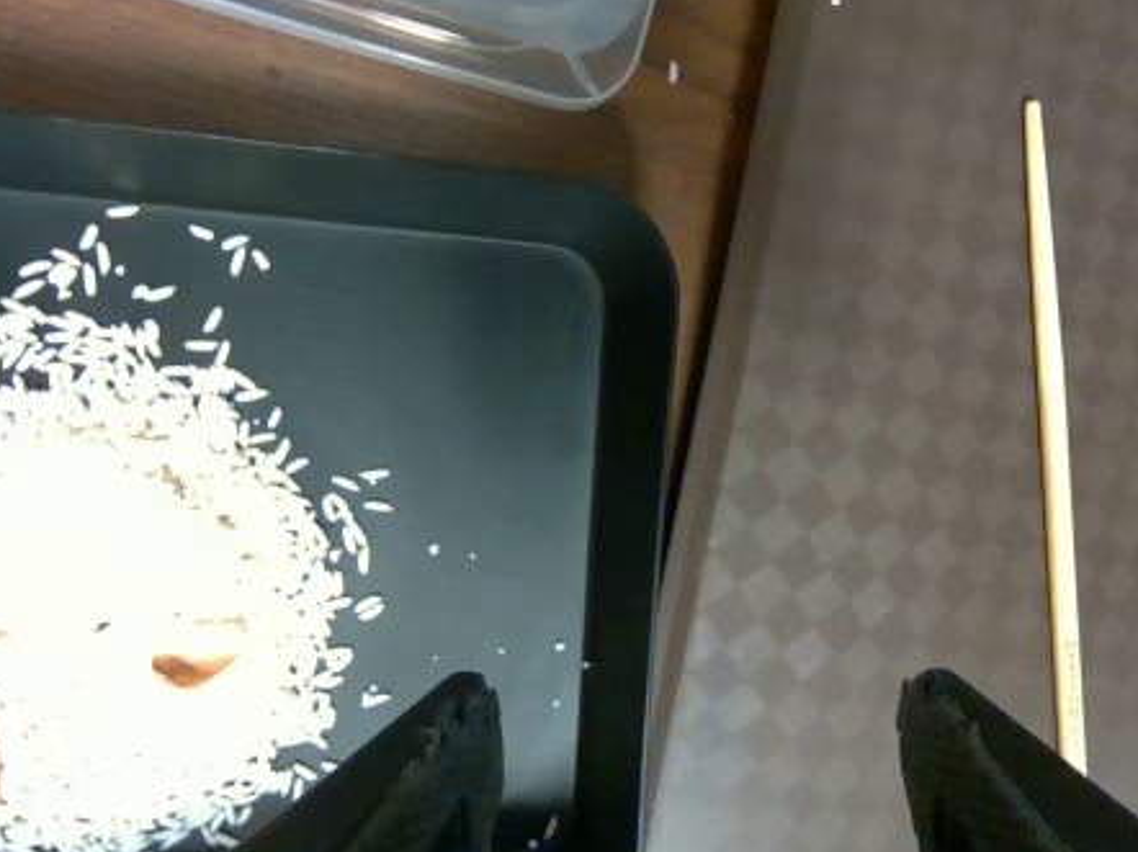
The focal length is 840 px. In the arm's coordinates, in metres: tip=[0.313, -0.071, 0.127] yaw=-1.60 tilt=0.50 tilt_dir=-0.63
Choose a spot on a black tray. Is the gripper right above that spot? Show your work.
Black tray: at (449, 328)
Spot straight below the gripper: (542, 519)
Error right in the picture ≈ -0.023 m
Error up in the picture ≈ 0.049 m
Picture right, in the arm's axes = (cos(yaw), sin(yaw)) = (cos(-1.60), sin(-1.60)) = (-0.029, -1.000)
Picture up, in the arm's axes = (-sin(yaw), cos(yaw)) = (1.000, -0.029)
Move = error right * picture right + error up * picture up = -0.023 * (-0.029, -1.000) + 0.049 * (1.000, -0.029) = (0.050, 0.022) m
Target = tip + move = (0.313, -0.071) + (0.050, 0.022) = (0.363, -0.049) m
Length of the move = sqrt(0.050^2 + 0.022^2) = 0.055 m
Lined up (within 0.02 m)? 0.055 >= 0.02, so no
